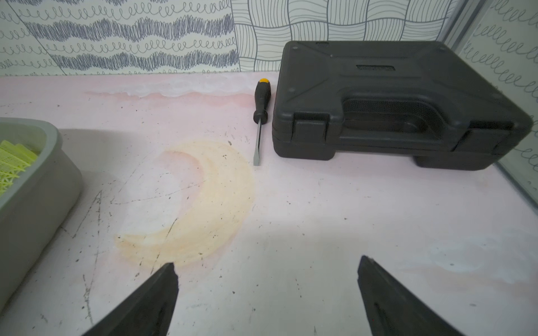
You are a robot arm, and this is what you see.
Homework: given the wrist camera view, must the robot's hand move up or down to point directly at the black case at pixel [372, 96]?
Up
what in-plane offset gets the end effector aligned with the screwdriver in the wrist cam view
Answer in centimetres. Roughly is fine. Say it as you would aloud.
Left: one centimetre, up: five centimetres
Need the left-right offset of the curved yellowish stain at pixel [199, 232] wrt the fingertips. Answer in centimetres. Roughly is fine. Say it as you would aloud.
Left: six centimetres
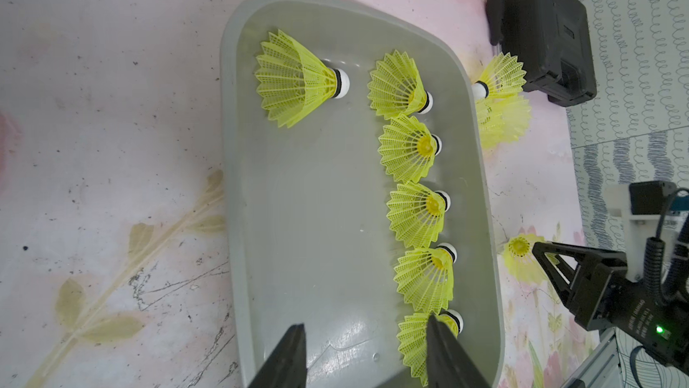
Homework: given the wrist camera view, must the robot's hand move up or down to point directly at the shuttlecock at pixel [296, 80]?
Up
Need the left-right offset of the shuttlecock at pixel [296, 80] wrt the fingertips. Answer in centimetres. Roughly is fine. Say it as you would aloud.
Left: five centimetres
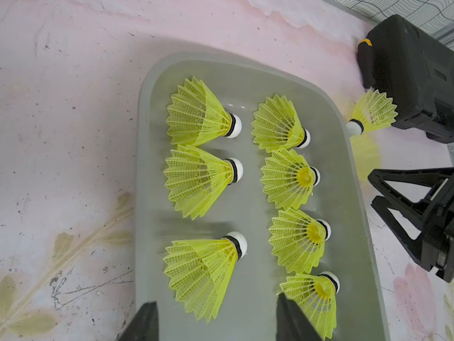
Need the left-right offset of the corner shuttlecock at pixel [198, 121] wrt the fingertips. Answer in centimetres. Roughly is fine. Say it as you would aloud.
Left: two centimetres
